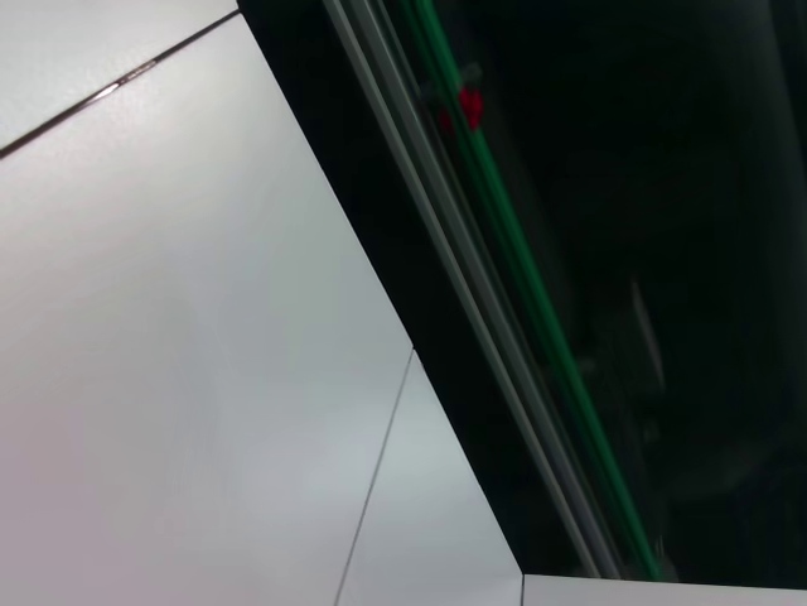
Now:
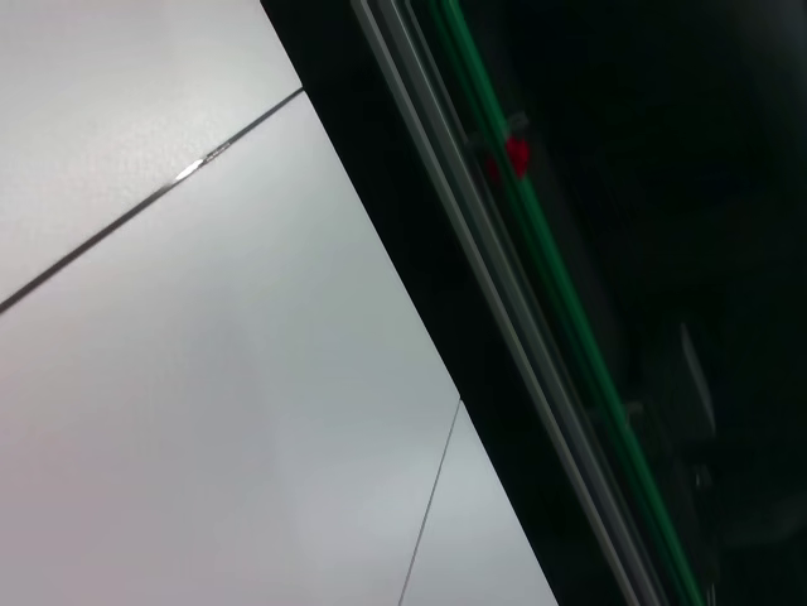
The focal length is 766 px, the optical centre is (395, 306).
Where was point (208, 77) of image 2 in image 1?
out of view
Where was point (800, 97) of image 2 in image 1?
[752, 51]
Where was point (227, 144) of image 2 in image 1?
[152, 63]
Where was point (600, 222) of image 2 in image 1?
[554, 179]
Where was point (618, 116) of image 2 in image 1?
[572, 70]
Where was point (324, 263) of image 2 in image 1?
[265, 200]
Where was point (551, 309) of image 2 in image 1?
[505, 267]
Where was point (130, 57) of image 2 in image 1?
out of view
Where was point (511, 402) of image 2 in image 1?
[465, 360]
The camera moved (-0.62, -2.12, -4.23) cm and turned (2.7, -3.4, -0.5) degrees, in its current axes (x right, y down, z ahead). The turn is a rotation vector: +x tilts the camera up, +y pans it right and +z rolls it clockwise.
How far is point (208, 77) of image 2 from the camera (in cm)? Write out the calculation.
Match in image 1: out of view, so can't triangulate
Depth by eye ~ 64.0 cm
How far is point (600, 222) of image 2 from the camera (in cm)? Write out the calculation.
Match in image 1: (554, 179)
Lens distortion: small
Corrected for the turn = (554, 179) rotated by (-2.7, 3.4, 0.5) degrees = (602, 216)
Parallax in y = 216 - 222 = -6 px, too small to triangulate
Depth by eye ~ 290.0 cm
